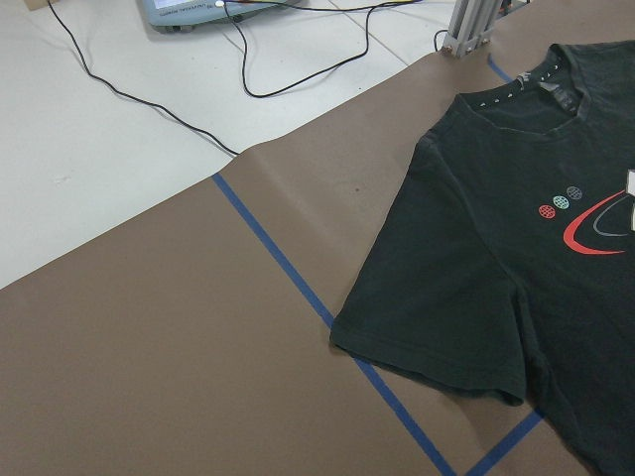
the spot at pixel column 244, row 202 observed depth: 517 millimeters
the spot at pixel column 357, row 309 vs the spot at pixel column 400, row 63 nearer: the spot at pixel column 357, row 309
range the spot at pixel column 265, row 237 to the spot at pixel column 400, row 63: 462 millimeters
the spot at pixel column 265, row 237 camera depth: 496 millimeters
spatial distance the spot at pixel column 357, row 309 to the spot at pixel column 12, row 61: 745 millimeters
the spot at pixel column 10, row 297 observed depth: 460 millimeters
